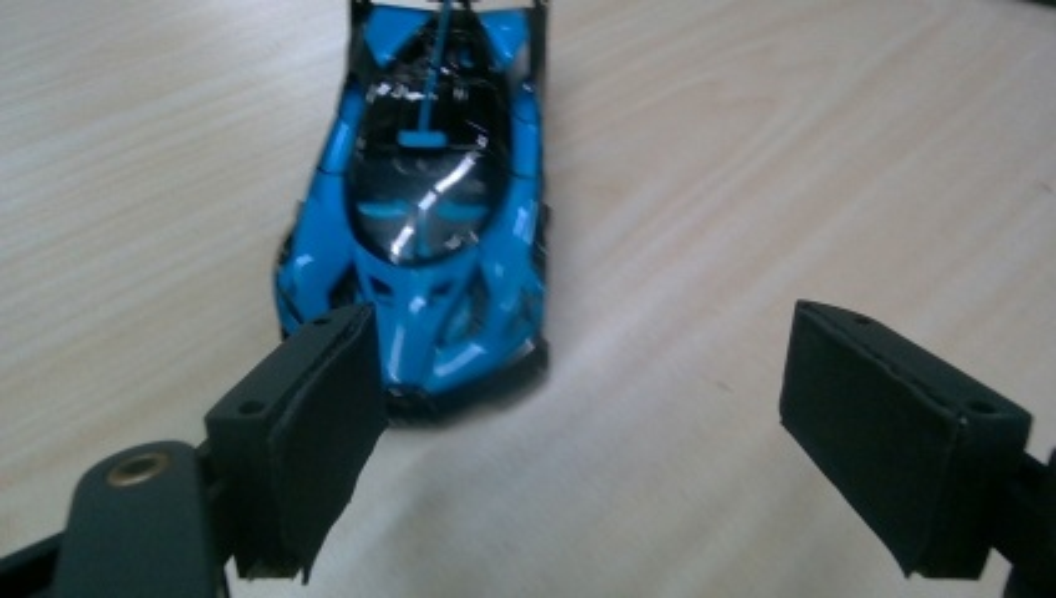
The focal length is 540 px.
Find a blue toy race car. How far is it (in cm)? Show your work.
Location: (417, 240)
Edges: (300, 209), (544, 209)
Size in the image = 544 - 300 = 244 px
Real size ~ 6.5 cm
Depth = focal length * real size / size in the image = 540 * 6.5 / 244 = 14.4 cm
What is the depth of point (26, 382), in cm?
13.6
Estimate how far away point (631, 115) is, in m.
0.200
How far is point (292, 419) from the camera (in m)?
0.065
